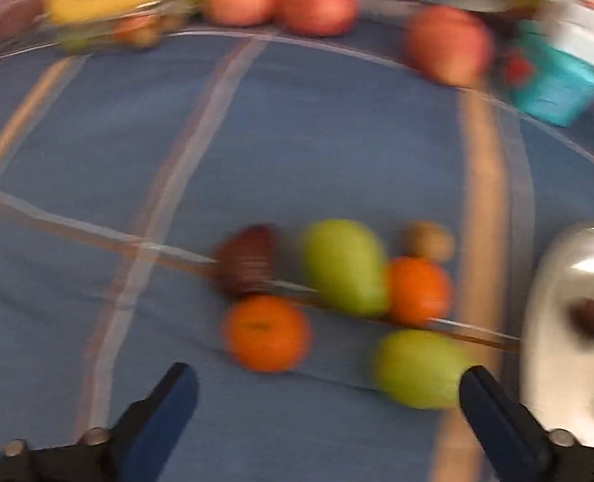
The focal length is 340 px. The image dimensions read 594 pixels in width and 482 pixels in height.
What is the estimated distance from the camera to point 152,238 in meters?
0.18

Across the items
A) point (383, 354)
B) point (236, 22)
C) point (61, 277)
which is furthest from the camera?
point (236, 22)

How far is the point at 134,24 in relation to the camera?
236mm

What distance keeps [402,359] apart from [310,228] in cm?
8.7

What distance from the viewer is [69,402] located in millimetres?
138

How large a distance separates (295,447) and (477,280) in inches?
5.58

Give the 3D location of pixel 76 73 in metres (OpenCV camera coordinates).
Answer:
(-0.220, -0.170, 0.248)

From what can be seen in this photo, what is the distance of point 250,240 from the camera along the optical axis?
164 millimetres

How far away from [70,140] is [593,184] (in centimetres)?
46.8

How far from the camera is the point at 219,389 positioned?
151 mm

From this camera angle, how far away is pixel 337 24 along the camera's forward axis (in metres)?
0.26

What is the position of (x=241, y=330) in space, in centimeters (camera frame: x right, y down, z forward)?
(-2.6, 4.0, 14.7)

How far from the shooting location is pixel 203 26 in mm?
275

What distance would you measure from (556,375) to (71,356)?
0.982ft

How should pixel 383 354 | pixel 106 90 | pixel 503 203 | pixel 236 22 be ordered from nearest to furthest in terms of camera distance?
pixel 383 354 < pixel 503 203 < pixel 106 90 < pixel 236 22

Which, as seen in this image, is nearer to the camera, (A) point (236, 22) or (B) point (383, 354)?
(B) point (383, 354)

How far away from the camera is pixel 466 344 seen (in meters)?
0.17

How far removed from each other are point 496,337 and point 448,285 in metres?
0.04

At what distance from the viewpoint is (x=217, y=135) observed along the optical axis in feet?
0.70

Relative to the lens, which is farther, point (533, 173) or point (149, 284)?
point (533, 173)

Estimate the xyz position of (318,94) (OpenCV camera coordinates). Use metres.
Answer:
(0.014, -0.109, 0.233)

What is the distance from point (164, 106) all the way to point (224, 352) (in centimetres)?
18.3

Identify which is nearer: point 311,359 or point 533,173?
point 311,359
